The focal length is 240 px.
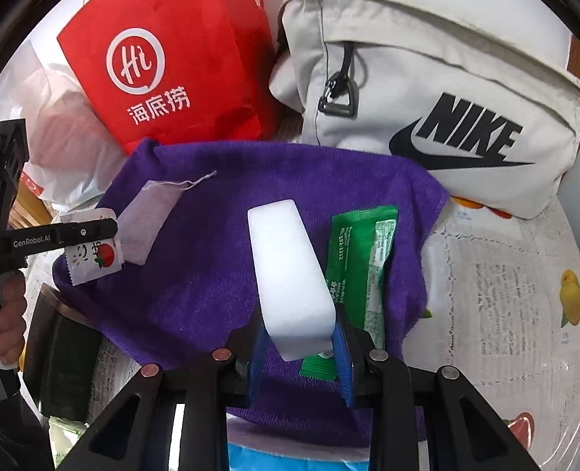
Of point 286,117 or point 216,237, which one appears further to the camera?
point 286,117

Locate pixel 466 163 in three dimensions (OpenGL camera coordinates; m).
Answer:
(0.144, 0.062, -0.153)

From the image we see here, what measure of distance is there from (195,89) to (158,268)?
18.0 centimetres

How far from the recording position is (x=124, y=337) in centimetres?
13.5

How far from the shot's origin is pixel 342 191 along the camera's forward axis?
20.1cm

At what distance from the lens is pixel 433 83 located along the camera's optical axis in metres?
0.125

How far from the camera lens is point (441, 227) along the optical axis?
0.179 meters

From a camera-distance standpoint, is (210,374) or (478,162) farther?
(478,162)

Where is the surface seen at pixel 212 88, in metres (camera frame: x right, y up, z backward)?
(-0.078, 0.148, -0.199)

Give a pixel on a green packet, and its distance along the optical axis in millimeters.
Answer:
[362, 264], 151 millimeters

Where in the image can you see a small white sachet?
(90,256)

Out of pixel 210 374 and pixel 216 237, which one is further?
pixel 216 237

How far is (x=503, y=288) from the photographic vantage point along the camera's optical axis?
138 mm

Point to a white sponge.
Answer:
(287,271)

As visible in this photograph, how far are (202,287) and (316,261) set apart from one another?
0.110 m

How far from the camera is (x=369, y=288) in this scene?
137mm

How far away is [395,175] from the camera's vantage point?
0.578ft

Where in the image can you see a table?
[510,295]

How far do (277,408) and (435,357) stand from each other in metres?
0.109

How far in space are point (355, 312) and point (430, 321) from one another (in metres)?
0.062

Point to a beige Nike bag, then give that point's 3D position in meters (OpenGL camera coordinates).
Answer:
(451, 100), at (0.117, 0.102, -0.126)

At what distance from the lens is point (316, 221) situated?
0.653 ft
